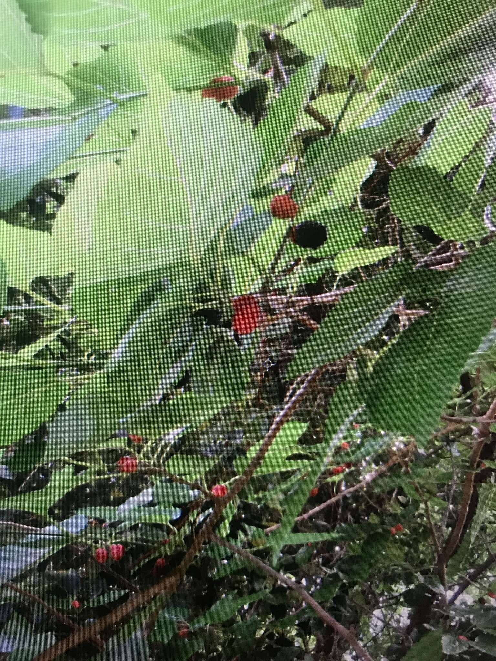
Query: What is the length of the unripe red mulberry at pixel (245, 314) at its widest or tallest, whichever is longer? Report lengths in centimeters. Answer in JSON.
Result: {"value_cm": 2.0}
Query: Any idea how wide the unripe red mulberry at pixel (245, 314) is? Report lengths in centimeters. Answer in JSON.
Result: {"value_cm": 1.3}
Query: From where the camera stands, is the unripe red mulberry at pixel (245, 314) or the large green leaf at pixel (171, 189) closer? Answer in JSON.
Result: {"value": "large green leaf"}
